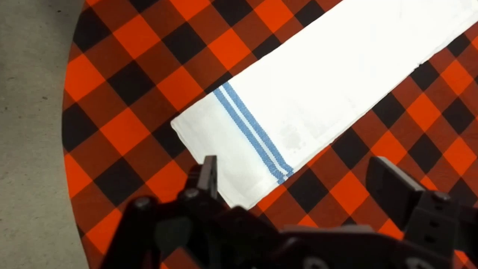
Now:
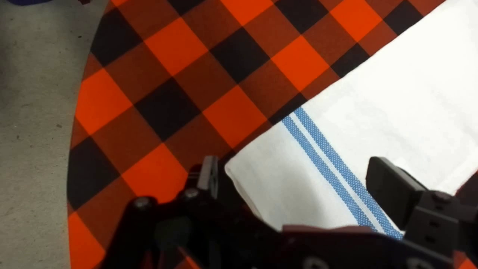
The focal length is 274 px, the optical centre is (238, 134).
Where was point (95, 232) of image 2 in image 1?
[83, 166]
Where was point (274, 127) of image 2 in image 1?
[207, 95]
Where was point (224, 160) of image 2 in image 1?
[171, 118]
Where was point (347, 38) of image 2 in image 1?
[266, 30]
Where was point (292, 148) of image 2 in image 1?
[220, 111]
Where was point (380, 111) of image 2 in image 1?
[285, 85]
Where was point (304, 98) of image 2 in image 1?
[231, 75]
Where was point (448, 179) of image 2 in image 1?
[328, 131]
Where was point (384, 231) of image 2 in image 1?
[281, 166]
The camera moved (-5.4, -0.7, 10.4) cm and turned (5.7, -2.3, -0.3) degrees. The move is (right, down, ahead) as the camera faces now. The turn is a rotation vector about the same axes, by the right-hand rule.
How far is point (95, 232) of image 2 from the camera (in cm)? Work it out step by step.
Match in image 1: (83, 166)
Lens distortion: small
Corrected for the turn = (83, 166) rotated by (-5.7, 2.3, 0.3) degrees = (95, 192)
Shift in y = 192 − 232 = -40 px
Pixels from centre = 192 − 134 = 58 px
Depth = (focal length × move down − pixels from centre × move ahead) / shift = (274 × (-0.7) − 58 × 10.4) / (-40) = (-191.8 − 603.2) / (-40) = -795 / (-40) = 19.9 cm
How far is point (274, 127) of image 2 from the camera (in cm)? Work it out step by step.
Match in image 1: (207, 95)
Lens distortion: small
Corrected for the turn = (207, 95) rotated by (-5.7, 2.3, 0.3) degrees = (218, 122)
Shift in x = 218 − 274 = -56 px
Pixels from centre = 218 − 238 = -20 px
Depth = (focal length × move right − pixels from centre × move ahead) / shift = (274 × (-5.4) − (-20) × 10.4) / (-56) = (-1479.6 − (-208)) / (-56) = -1271.6 / (-56) = 22.7 cm
